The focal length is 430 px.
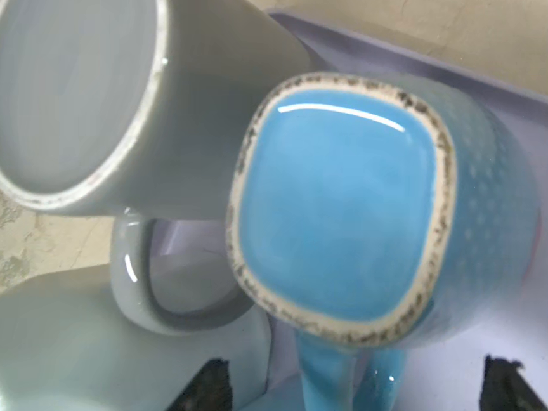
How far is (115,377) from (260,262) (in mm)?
80

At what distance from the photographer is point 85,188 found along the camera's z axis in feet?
0.375

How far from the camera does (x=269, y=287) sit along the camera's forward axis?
9.6 cm

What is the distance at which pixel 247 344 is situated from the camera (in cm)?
20.0

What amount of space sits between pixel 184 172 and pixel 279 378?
0.416 ft

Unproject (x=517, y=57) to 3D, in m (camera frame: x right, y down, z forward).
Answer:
(0.102, -0.058, 0.159)

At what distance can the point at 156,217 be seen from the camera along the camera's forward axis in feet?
0.457

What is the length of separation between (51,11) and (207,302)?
0.114 m

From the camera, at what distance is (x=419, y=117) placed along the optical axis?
0.077 metres

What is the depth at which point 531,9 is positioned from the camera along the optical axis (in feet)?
0.512

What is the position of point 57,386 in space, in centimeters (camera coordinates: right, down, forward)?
(-5.8, 4.6, 14.2)

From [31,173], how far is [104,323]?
0.055 metres

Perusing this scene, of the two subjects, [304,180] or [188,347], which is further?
[188,347]

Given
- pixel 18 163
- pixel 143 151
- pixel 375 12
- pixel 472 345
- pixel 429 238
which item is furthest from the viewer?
pixel 375 12

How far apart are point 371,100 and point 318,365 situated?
0.205 ft

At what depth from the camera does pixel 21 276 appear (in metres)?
0.329

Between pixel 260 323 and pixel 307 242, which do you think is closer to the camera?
pixel 307 242

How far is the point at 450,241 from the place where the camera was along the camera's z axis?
2.98 inches

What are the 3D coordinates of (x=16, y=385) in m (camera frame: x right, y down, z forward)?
(-0.066, 0.044, 0.137)

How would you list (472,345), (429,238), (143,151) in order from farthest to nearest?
1. (472,345)
2. (143,151)
3. (429,238)

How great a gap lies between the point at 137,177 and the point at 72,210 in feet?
0.061

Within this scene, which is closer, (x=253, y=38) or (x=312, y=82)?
(x=312, y=82)

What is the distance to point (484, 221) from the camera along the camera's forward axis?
8.3cm
